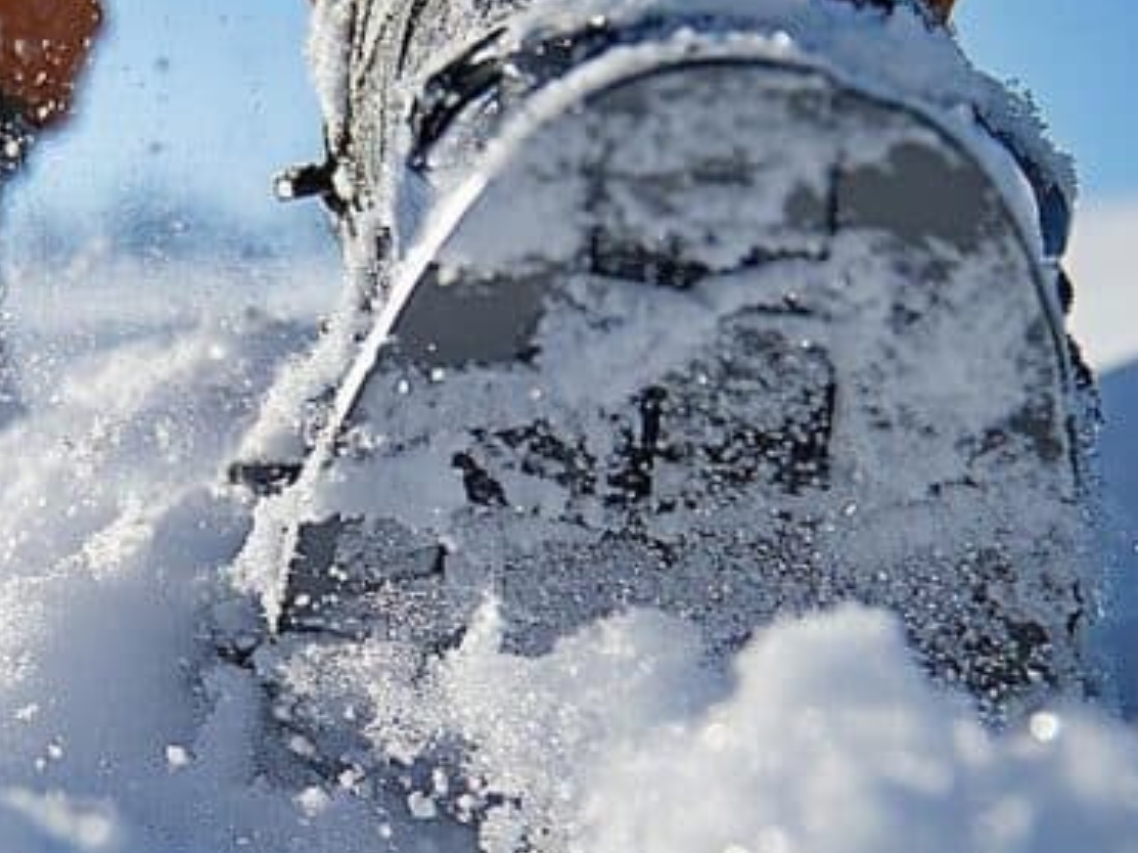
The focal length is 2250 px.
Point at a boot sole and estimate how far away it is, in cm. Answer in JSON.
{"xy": [700, 403], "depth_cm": 33.3}
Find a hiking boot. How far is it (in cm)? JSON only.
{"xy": [661, 231], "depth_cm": 32.3}
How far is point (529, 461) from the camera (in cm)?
33.5
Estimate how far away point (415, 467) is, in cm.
33.6
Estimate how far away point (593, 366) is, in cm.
33.1
